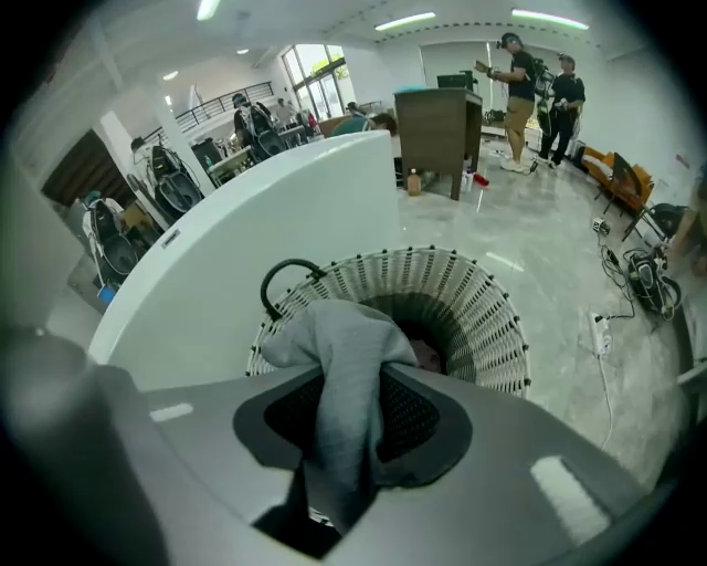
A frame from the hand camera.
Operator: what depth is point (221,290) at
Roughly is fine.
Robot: 21 cm
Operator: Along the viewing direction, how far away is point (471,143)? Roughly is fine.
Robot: 113 cm
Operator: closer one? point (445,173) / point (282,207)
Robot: point (282,207)
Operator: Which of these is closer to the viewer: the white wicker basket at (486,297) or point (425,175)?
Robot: the white wicker basket at (486,297)
